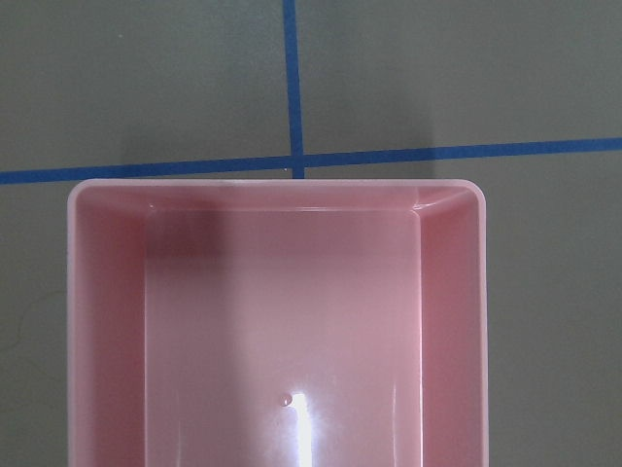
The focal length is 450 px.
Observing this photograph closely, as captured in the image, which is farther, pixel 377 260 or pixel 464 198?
pixel 377 260

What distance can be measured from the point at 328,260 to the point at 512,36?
0.241 metres

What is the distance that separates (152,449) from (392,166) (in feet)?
0.988

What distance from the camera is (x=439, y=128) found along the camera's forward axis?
37.2cm

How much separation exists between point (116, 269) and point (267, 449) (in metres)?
0.187

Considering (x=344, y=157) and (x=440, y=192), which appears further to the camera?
(x=344, y=157)

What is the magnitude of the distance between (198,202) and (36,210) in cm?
14.2

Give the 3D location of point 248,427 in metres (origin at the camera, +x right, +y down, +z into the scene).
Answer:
(-0.052, 0.158, 0.363)

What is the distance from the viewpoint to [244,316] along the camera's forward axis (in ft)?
1.192

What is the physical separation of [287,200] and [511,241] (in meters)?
0.190

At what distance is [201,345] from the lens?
14.26 inches

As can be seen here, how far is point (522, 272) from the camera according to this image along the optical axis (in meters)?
0.373

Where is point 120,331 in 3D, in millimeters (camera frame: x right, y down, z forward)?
(-136, 71, 320)

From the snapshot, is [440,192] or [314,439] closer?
[440,192]

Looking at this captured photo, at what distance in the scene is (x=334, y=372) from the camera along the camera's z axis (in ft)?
1.197

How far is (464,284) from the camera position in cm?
29.3

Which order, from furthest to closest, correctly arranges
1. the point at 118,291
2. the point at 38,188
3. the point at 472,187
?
the point at 38,188 → the point at 118,291 → the point at 472,187

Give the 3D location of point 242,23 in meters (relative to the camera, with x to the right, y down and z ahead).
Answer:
(-0.057, -0.170, 0.368)

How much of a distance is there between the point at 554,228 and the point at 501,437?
0.587ft

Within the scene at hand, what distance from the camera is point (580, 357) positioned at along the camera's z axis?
1.227ft

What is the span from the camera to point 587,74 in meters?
0.376

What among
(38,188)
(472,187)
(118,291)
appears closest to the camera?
(472,187)

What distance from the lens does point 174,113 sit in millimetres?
366
